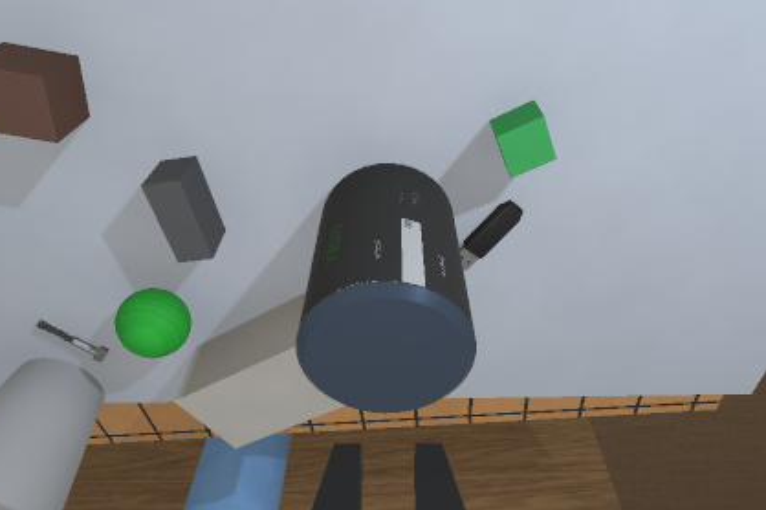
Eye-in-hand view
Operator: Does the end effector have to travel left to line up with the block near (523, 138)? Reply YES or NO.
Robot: NO.
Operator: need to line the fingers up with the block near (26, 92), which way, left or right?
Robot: left
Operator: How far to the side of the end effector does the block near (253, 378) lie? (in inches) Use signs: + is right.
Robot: -3.1
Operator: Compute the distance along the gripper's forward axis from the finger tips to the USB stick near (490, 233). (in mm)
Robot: 167
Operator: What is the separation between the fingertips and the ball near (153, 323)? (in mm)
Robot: 208
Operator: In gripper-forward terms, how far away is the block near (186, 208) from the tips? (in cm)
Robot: 14.7
